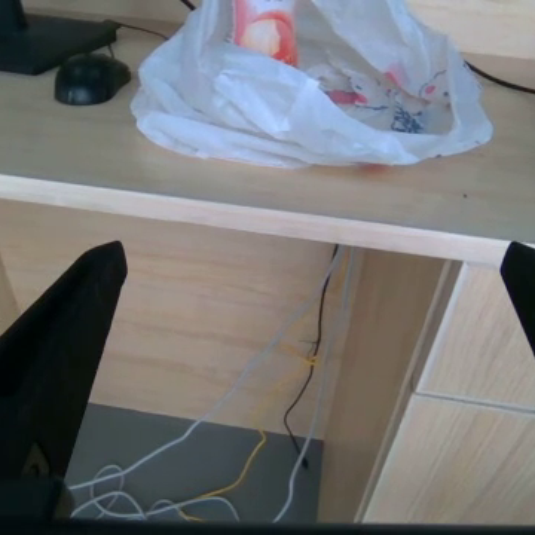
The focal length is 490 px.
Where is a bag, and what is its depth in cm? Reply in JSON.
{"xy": [312, 89], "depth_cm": 27.1}
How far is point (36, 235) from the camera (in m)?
0.920
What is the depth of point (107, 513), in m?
1.032
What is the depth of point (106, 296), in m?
0.114
